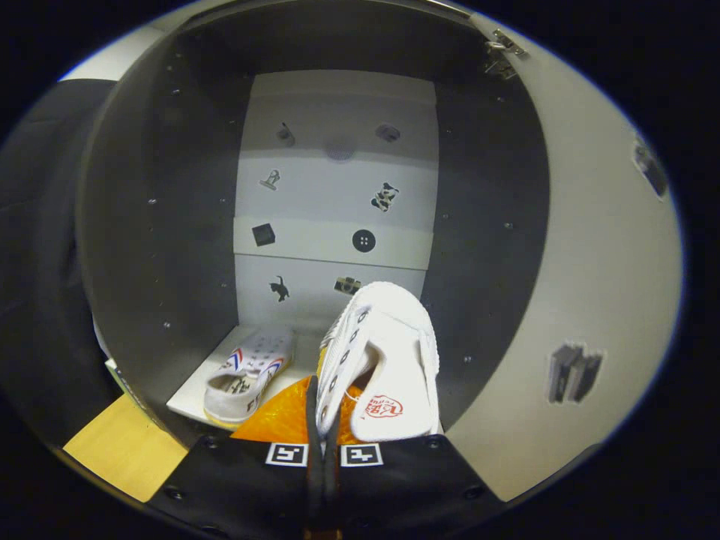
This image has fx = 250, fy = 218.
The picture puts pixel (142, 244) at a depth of 0.173 m.
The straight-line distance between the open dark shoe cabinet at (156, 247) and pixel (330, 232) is 0.275 m.
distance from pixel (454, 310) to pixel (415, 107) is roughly 0.399 m
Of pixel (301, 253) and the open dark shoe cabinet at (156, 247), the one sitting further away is pixel (301, 253).
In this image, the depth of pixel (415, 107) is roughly 0.346 m.
